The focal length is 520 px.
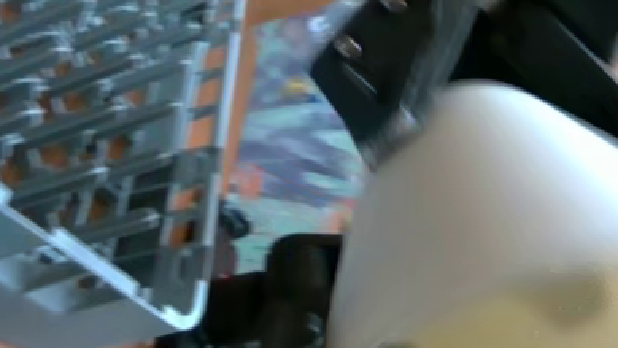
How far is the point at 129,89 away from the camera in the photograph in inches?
18.40

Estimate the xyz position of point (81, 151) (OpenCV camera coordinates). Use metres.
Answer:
(-0.179, -0.018, 0.413)

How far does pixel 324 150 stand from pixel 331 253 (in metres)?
0.629

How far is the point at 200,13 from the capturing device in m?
0.545

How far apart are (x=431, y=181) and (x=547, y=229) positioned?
0.028m

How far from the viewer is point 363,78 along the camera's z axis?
0.477 feet

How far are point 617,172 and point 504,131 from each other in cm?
2.1

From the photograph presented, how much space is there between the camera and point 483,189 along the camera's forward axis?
0.082m

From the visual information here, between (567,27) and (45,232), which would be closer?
(567,27)

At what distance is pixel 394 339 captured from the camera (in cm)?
6.9

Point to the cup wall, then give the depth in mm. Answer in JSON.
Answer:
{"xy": [564, 250], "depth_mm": 63}

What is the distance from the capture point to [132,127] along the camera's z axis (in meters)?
0.440

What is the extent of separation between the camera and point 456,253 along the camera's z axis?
0.237 ft

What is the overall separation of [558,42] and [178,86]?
1.164ft

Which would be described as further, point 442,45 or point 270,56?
point 270,56

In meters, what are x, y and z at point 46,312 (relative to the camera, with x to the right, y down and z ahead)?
(-0.150, 0.079, 0.306)

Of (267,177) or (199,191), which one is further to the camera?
(267,177)

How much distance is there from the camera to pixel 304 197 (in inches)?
45.42
